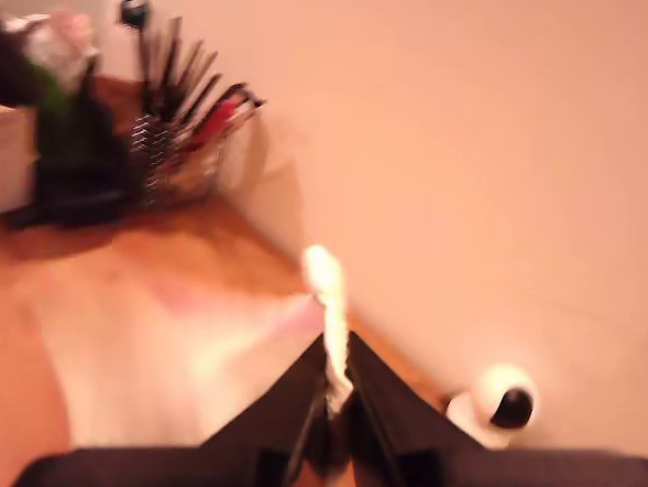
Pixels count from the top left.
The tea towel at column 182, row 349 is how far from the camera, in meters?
0.610 meters from the camera.
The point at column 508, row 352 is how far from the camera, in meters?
0.642 meters from the camera.
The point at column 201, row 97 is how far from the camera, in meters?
0.774 meters from the camera.
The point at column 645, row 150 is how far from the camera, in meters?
0.494 meters from the camera.
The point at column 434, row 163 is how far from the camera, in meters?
0.641 meters from the camera.
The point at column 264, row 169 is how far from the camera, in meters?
0.833 meters from the camera.
